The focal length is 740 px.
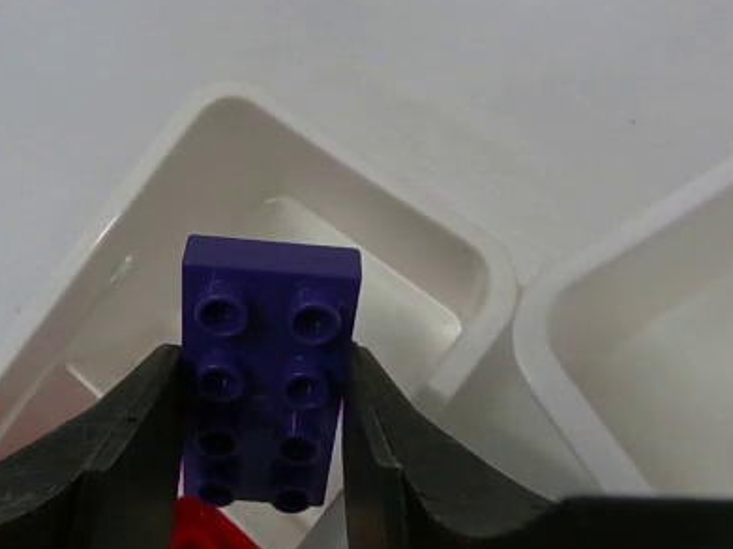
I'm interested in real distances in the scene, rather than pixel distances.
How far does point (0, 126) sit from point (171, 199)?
114 mm

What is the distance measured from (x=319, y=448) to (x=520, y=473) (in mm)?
93

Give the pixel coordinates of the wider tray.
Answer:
(557, 336)

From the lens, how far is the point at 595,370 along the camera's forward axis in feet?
0.701

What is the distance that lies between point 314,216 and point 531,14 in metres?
0.098

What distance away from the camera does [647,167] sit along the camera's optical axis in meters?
0.229

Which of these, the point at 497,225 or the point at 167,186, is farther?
the point at 497,225

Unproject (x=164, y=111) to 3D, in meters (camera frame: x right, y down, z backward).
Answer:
(-0.073, -0.059, -0.259)

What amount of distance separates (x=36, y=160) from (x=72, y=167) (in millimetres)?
16

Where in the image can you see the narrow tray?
(239, 111)

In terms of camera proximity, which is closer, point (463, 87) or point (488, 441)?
point (488, 441)

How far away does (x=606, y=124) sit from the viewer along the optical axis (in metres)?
0.233

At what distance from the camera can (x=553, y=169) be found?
0.233m

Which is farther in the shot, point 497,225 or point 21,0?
point 21,0

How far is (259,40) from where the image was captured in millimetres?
259

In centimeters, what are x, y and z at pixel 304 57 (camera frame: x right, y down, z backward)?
(-2.2, -7.6, -25.5)

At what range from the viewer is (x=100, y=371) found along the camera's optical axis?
0.727 feet

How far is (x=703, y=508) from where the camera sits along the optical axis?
0.116 feet

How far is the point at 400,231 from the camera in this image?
7.61 inches
